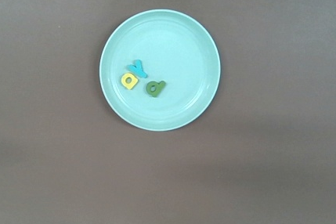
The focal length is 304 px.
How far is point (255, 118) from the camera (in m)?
0.539
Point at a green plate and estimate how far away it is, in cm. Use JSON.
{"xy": [188, 47], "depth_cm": 50.3}
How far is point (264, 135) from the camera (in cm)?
54.8
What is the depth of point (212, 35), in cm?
50.3
